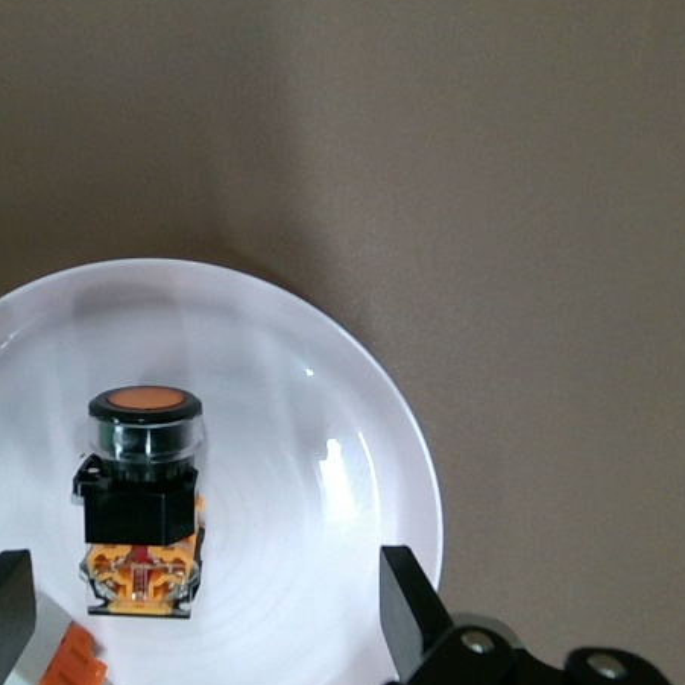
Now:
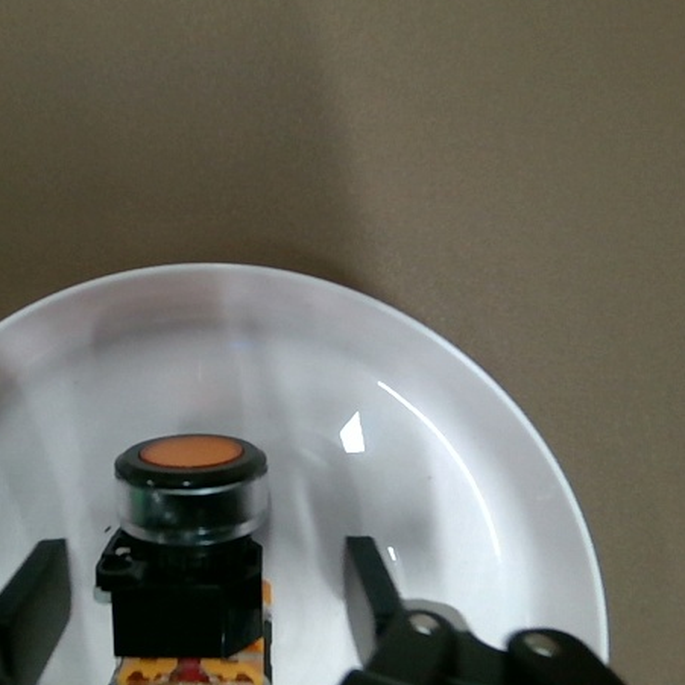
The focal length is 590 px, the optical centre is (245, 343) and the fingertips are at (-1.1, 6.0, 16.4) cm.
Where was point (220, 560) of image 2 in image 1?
[165, 476]
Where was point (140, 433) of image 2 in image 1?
[109, 382]
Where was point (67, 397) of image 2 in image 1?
[53, 353]
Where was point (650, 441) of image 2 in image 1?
[496, 404]
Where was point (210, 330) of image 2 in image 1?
[166, 307]
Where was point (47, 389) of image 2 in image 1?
[38, 347]
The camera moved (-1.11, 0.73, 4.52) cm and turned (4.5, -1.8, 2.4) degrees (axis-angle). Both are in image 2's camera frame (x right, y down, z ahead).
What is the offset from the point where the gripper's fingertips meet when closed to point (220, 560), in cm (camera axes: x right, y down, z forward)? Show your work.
In image 1: (165, 476)
Lens distortion: small
Corrected for the turn = (165, 476) rotated by (-4.5, 1.8, -2.4) degrees = (189, 528)
Disparity in y = 528 - 560 = -32 px
Pixels from centre = 528 - 343 = 185 px
Depth = (focal length * move down - pixels from centre * move ahead) / disparity = (590 * 0.73 - 185 * 4.52) / (-32) = (430.7 - 836.2) / (-32) = -405.5 / (-32) = 12.7 cm
Right of the camera = (x - centre x) * depth / focal length = (220 - 245) * 12.7 / 590 = -0.5 cm
Down from the camera = (y - centre y) * depth / focal length = (560 - 343) * 12.7 / 590 = 4.7 cm
Offset = (right, down, depth) - fingertips = (-0.5, 4.7, 12.7) - (-1.1, 6.0, 16.4) = (0.6, -1.3, -3.7) cm
Between the fingers? maybe
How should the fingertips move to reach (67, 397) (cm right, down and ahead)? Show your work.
In image 1: (53, 353)
Lens distortion: small
Corrected for the turn = (53, 353) rotated by (-4.5, 1.8, -2.4) degrees = (74, 407)
Disparity in y = 407 - 397 = 10 px
Pixels from centre = 407 - 343 = 64 px
Depth = (focal length * move down - pixels from centre * move ahead) / disparity = (590 * 0.73 - 64 * 4.52) / 10 = (430.7 - 289.28) / 10 = 141.42 / 10 = 14.1 cm
Right of the camera = (x - centre x) * depth / focal length = (67 - 245) * 14.1 / 590 = -4.3 cm
Down from the camera = (y - centre y) * depth / focal length = (397 - 343) * 14.1 / 590 = 1.3 cm
Offset = (right, down, depth) - fingertips = (-4.3, 1.3, 14.1) - (-1.1, 6.0, 16.4) = (-3.2, -4.7, -2.3) cm
Between the fingers? no
